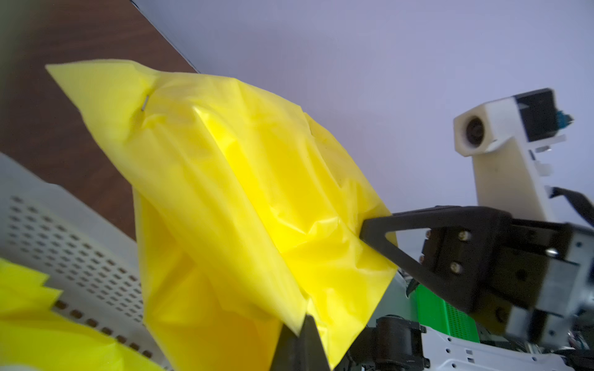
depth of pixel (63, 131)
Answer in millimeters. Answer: The depth is 249 mm.
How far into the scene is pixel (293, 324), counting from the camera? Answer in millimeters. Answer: Somewhere near 76 mm.
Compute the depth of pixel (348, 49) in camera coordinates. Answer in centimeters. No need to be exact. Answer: 38 cm from the camera.
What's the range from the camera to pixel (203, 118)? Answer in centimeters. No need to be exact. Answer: 9 cm.
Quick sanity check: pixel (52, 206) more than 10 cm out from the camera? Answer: Yep
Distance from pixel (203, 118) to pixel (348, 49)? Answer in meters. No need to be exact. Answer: Just about 0.38 m.
